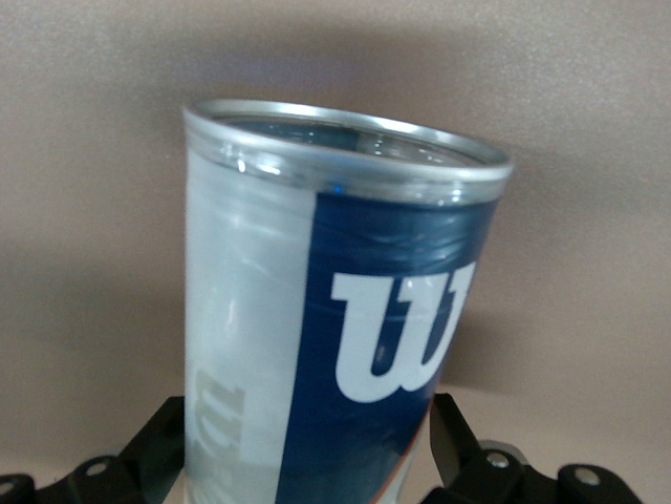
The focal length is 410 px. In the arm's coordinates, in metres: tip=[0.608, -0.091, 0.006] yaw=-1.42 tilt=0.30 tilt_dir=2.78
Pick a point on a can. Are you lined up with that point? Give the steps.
Can: pixel (339, 223)
Going straight down, the gripper lands at: (315, 387)
Offset right in the image ~ 0.017 m
Offset up in the image ~ 0.087 m
Image right, in the arm's axes = (cos(yaw), sin(yaw)) = (cos(-1.42), sin(-1.42)) = (0.150, -0.989)
Image up, in the arm's axes = (-sin(yaw), cos(yaw)) = (0.989, 0.150)
Move = offset right * image right + offset up * image up = 0.017 * (0.150, -0.989) + 0.087 * (0.989, 0.150) = (0.089, -0.004) m
Target = tip + move = (0.608, -0.091) + (0.089, -0.004) = (0.697, -0.095) m
Distance to move = sqrt(0.089**2 + (-0.004)**2) = 0.089 m
Lined up (within 0.02 m)? 0.089 >= 0.02, so no
